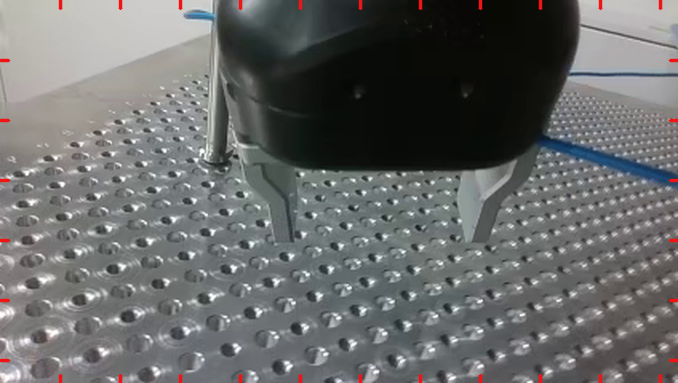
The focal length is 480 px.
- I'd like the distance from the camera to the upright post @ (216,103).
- 11in
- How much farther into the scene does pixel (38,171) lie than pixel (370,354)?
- 2in
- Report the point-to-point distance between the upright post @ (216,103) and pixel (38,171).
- 4in
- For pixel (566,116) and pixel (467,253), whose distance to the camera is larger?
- pixel (566,116)
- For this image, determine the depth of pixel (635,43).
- 40in
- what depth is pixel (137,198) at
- 10in
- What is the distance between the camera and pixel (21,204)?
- 9in
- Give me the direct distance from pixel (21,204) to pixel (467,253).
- 9in
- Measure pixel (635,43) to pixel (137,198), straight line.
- 44in
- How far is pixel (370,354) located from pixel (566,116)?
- 17in
